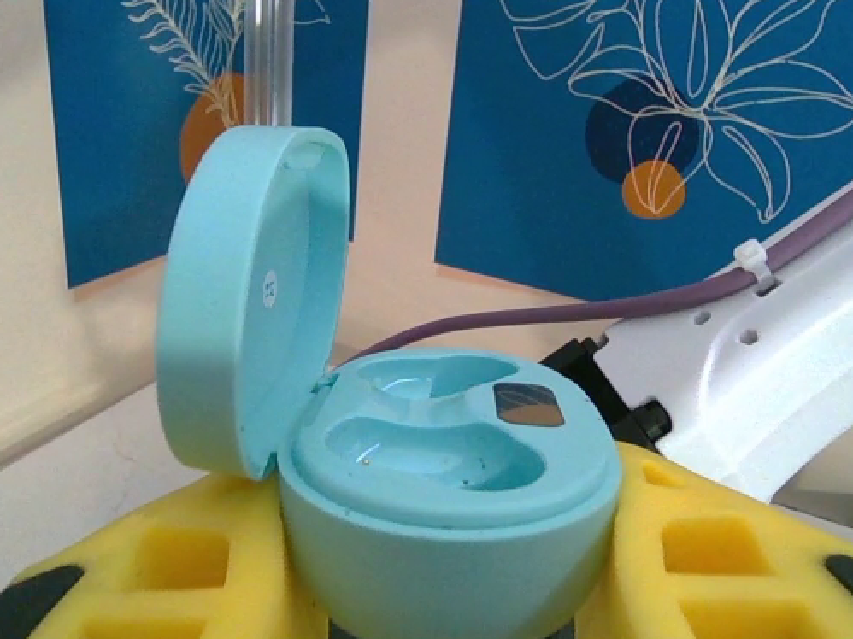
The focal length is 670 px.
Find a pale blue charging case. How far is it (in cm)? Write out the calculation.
Location: (412, 523)
Endpoints: (178, 214), (567, 619)
Apparent span = √((567 − 178)² + (619 − 214)²) = 562 px
Physical span ≈ 5.7 cm
Depth = focal length × physical span ÷ apparent span = 670 × 5.7 ÷ 562 = 6.8 cm
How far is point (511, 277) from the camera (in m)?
0.762
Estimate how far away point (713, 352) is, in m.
0.205
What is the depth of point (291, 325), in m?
0.098
